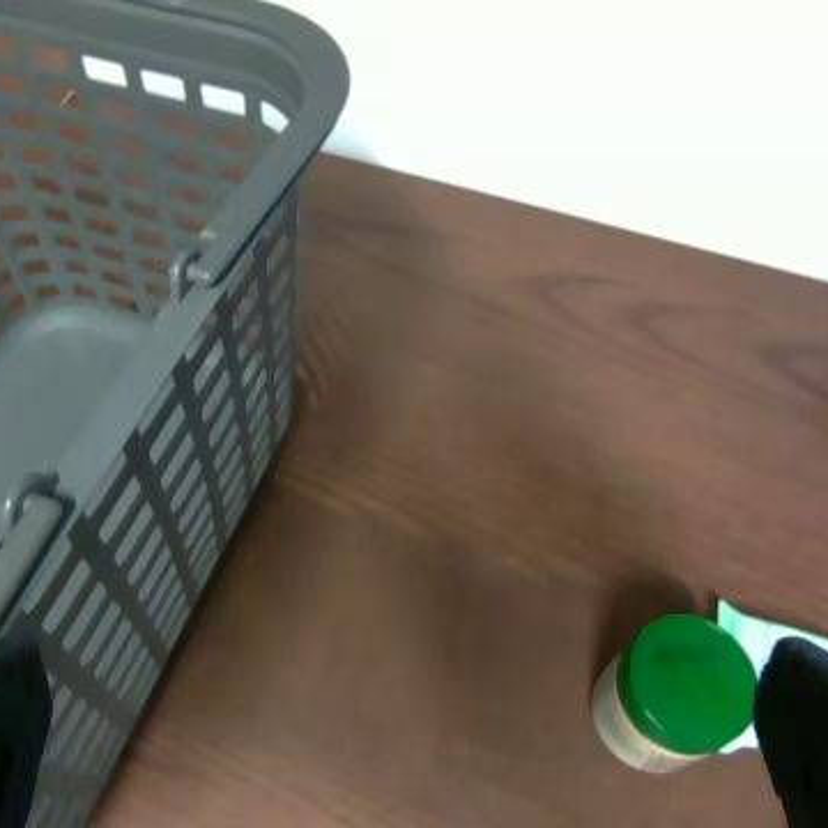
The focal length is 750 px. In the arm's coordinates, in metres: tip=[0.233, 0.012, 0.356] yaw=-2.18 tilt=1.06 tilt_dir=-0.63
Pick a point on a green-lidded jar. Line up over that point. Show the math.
Green-lidded jar: pixel (675, 688)
Where the gripper would land: below the image
Error right in the image ≈ 0.154 m
Error up in the image ≈ 0.072 m
Image right, in the arm's axes = (cos(yaw), sin(yaw)) = (cos(-2.18), sin(-2.18)) = (-0.572, -0.820)
Image up, in the arm's axes = (-sin(yaw), cos(yaw)) = (0.820, -0.572)
Move = error right · image right + error up · image up = 0.154 · (-0.572, -0.820) + 0.072 · (0.820, -0.572) = (-0.029, -0.167) m
Goal = tip + move = (0.233, 0.012) + (-0.029, -0.167) = (0.204, -0.155) m
Length of the move = √((-0.029)² + (-0.167)²) = 0.169 m
Lined up already (within 0.02 m)? 0.169 ≥ 0.02, so no
